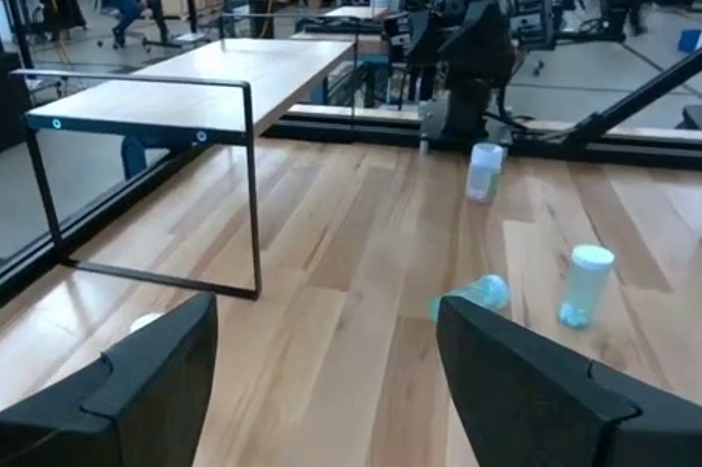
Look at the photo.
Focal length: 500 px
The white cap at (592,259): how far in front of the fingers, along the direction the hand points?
~22 centimetres.
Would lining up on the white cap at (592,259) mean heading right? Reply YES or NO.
YES.
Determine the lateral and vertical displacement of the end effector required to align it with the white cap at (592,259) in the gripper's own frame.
20 centimetres to the right and 8 centimetres down.
